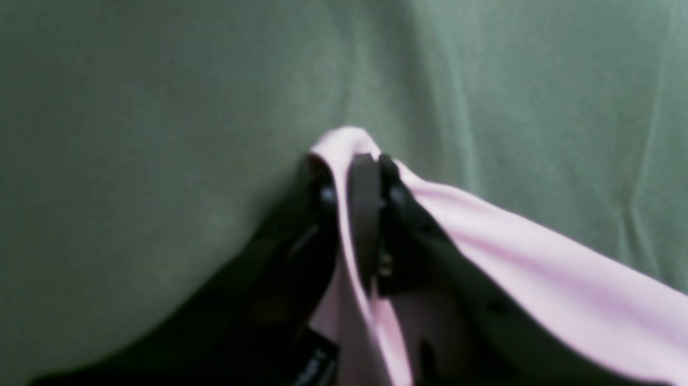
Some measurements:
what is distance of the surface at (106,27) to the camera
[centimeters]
11 cm
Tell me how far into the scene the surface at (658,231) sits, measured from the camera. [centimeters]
16 cm
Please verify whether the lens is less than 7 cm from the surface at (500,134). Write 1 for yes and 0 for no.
0
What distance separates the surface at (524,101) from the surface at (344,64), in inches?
3 in
